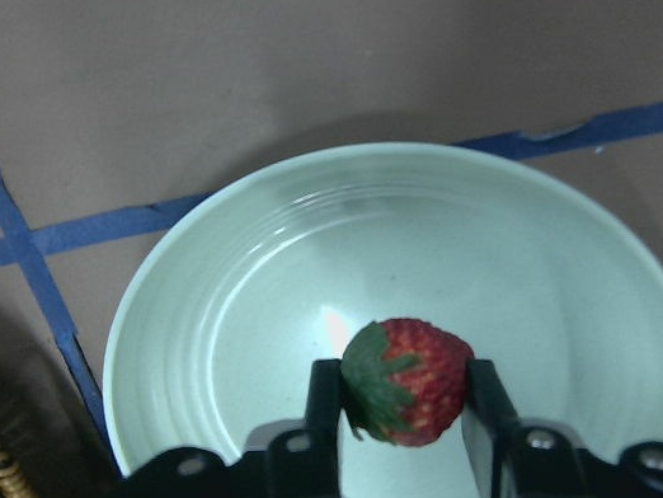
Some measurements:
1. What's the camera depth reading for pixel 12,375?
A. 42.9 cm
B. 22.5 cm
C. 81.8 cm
B
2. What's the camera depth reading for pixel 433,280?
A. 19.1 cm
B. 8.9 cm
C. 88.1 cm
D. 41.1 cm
A
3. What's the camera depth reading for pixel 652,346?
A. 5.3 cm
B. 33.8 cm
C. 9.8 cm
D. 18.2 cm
D
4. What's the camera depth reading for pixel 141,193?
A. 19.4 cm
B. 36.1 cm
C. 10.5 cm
A
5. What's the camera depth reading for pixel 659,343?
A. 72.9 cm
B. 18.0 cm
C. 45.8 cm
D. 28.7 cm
B
